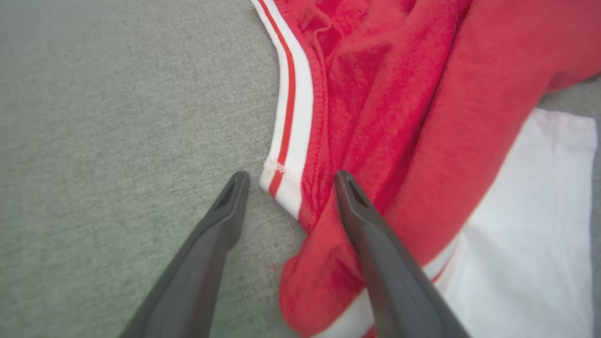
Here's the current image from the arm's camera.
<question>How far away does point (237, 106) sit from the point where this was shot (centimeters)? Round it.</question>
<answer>about 12 cm</answer>
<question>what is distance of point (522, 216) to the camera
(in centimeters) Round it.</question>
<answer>about 10 cm</answer>
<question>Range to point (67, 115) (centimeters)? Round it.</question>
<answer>about 12 cm</answer>
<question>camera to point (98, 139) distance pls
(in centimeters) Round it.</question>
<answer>about 11 cm</answer>
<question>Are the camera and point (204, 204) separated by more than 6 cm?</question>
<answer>yes</answer>
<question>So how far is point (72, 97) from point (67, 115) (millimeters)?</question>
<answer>about 13 mm</answer>
